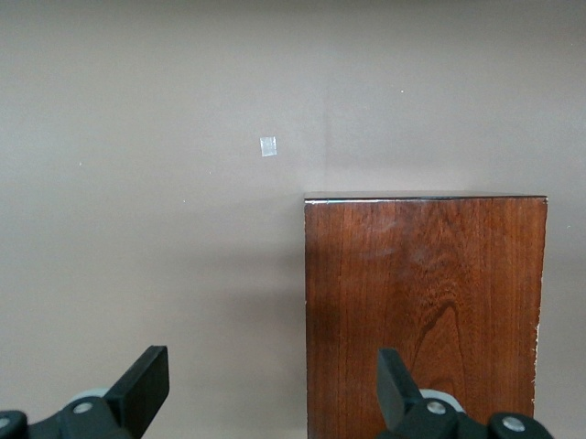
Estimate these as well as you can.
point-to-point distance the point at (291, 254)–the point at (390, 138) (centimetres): 24.9
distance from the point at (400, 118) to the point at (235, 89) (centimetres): 26.8
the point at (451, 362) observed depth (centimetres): 39.2
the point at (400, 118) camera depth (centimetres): 56.7
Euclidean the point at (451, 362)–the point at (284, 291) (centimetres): 28.8
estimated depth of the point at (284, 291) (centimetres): 60.2
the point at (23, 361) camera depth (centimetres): 62.7
